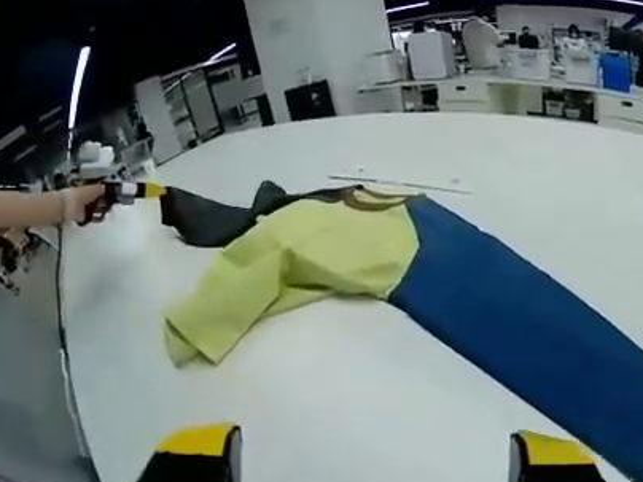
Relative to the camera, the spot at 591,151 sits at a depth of 20.1 in.
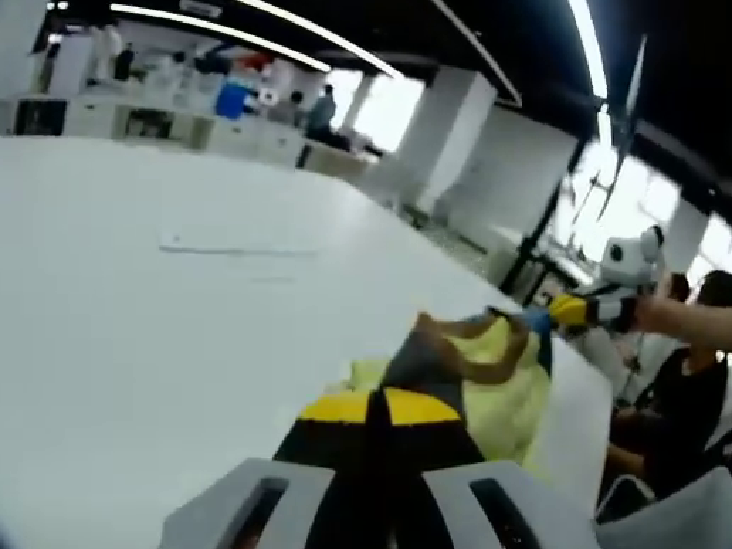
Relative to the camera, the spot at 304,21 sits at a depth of 136.0 in.
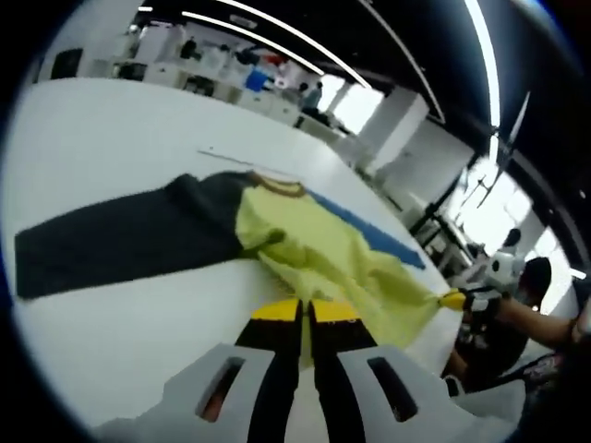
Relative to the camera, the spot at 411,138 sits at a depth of 160.6 in.
